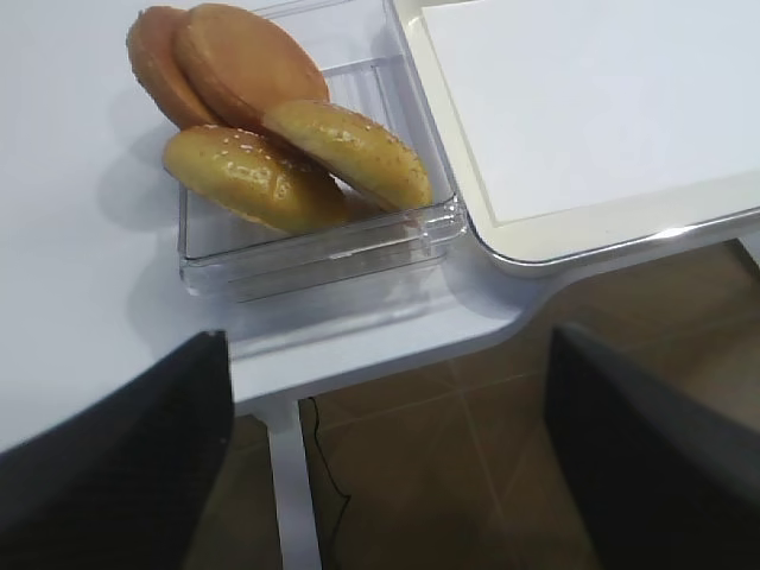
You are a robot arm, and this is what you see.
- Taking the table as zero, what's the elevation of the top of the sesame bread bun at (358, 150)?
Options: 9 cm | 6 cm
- 9 cm
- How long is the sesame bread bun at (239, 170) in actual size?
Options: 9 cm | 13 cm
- 9 cm
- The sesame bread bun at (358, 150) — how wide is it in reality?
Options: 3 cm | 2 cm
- 3 cm
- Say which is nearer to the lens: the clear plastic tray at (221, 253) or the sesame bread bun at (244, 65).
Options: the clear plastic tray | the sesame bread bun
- the clear plastic tray
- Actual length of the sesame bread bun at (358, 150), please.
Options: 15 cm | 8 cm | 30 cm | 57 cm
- 8 cm
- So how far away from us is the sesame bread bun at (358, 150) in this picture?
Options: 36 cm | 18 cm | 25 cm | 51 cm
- 25 cm
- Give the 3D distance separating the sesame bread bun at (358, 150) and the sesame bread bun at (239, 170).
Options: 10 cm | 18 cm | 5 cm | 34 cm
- 5 cm
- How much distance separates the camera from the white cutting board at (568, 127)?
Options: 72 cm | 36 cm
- 36 cm
